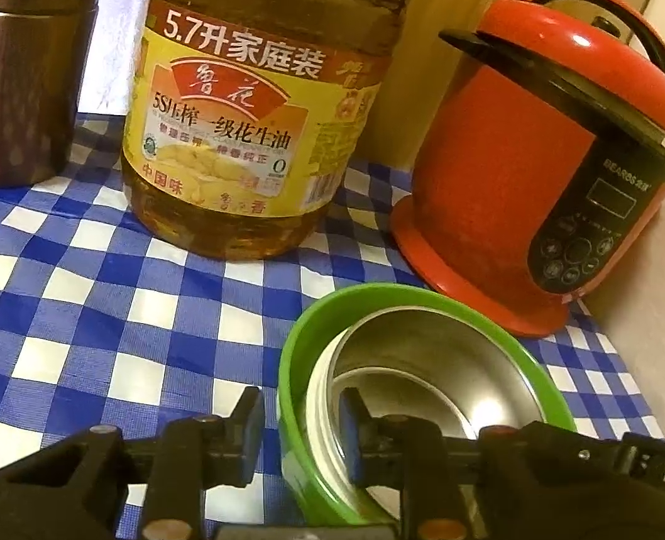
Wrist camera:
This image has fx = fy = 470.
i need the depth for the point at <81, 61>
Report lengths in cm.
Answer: Approx. 29.7 centimetres.
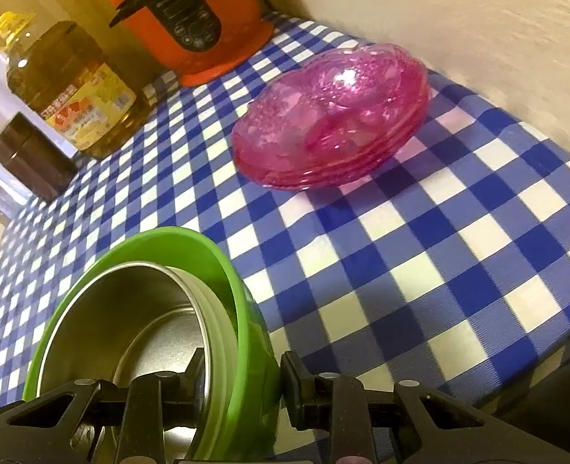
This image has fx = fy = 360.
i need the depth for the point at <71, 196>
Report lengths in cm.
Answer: Approx. 61.9 centimetres.
